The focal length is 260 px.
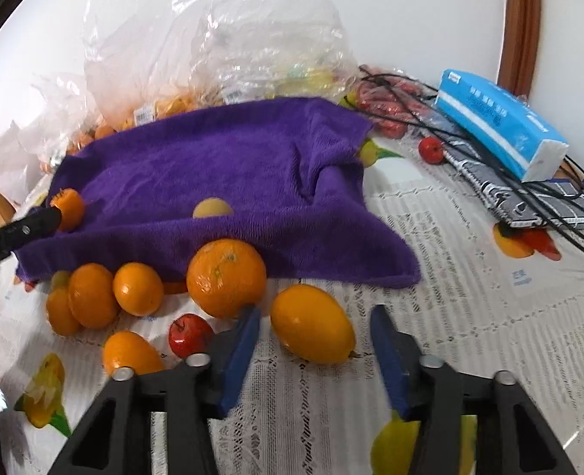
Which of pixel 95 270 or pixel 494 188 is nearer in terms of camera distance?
pixel 95 270

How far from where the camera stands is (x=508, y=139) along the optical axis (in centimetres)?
17.8

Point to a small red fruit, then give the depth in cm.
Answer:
(191,335), 11.5 cm

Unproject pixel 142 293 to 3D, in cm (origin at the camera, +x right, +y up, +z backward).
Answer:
(-8.5, -3.1, -13.0)

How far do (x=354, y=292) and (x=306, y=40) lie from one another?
25.0 cm

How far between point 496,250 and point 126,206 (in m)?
0.32

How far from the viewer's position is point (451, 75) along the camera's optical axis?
22.3cm

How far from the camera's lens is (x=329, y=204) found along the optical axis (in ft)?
0.43

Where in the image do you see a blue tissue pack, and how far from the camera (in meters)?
(500,123), 0.182 meters

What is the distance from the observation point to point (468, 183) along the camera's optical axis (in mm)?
206

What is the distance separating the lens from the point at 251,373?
0.12m

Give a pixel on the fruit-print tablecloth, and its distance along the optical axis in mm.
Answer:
(481, 294), 127 mm

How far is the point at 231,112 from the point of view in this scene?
28.3 cm

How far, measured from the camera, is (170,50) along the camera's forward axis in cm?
25.7

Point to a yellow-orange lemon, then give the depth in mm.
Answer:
(312,324), 107 mm

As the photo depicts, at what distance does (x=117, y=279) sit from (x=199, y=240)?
0.192 feet

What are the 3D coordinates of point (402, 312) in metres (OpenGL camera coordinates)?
(0.060, -0.041, -0.130)

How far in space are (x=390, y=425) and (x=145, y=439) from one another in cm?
10.0

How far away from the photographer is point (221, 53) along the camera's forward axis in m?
0.26

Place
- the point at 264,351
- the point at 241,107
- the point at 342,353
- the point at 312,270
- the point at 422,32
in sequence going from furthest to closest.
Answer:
the point at 422,32, the point at 241,107, the point at 312,270, the point at 264,351, the point at 342,353

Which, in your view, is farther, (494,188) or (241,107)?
(241,107)
